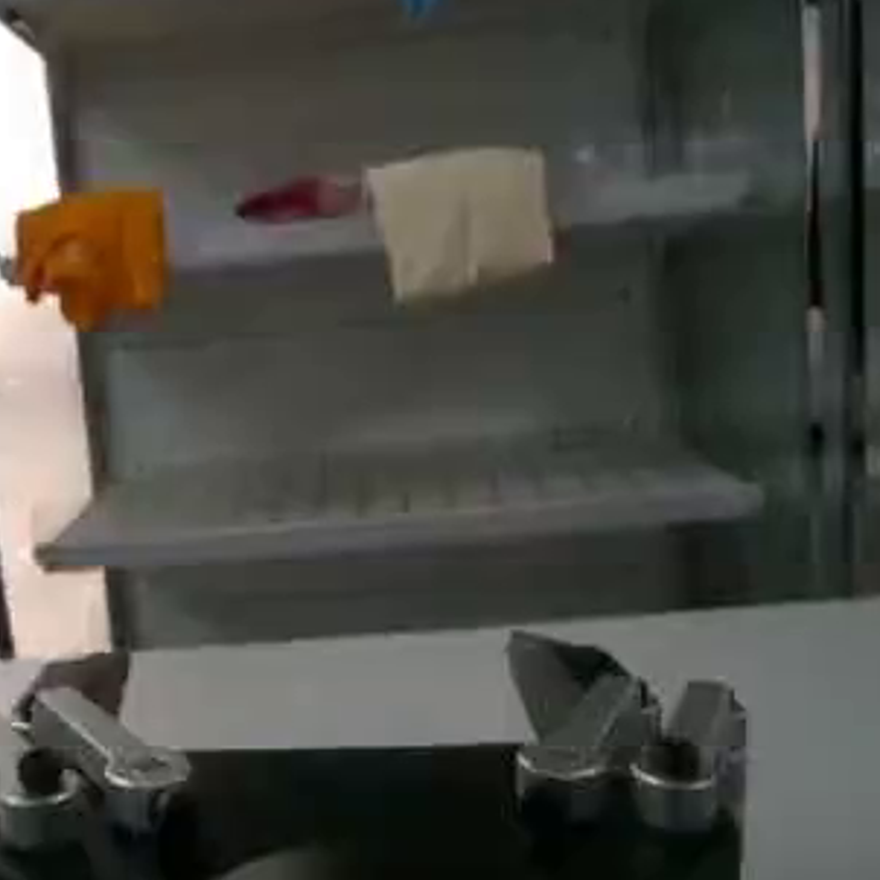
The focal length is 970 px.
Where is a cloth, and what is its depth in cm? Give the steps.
Location: (461, 202)
Edges: (383, 238), (545, 200)
Size in pixels = √((545 - 383)² + (238 - 200)²) = 166 px
True size ≈ 19.2 cm
Distance from the camera = focal length × true size / size in pixels = 970 × 19.2 / 166 = 112.2 cm
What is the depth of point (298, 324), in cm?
153.6
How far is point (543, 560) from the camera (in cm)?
153.3
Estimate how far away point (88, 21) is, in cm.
133.3
